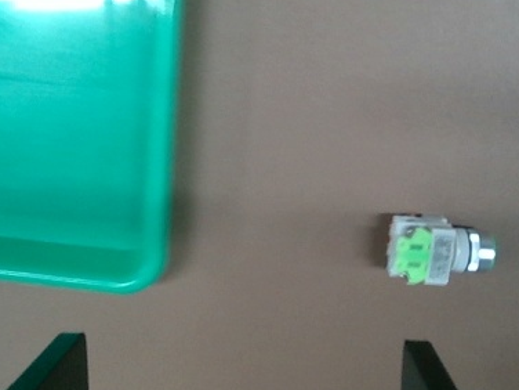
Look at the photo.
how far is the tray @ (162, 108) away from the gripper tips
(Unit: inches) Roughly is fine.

About 7 in

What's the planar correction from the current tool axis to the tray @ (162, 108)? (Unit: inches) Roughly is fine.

Left 2 in, up 3 in

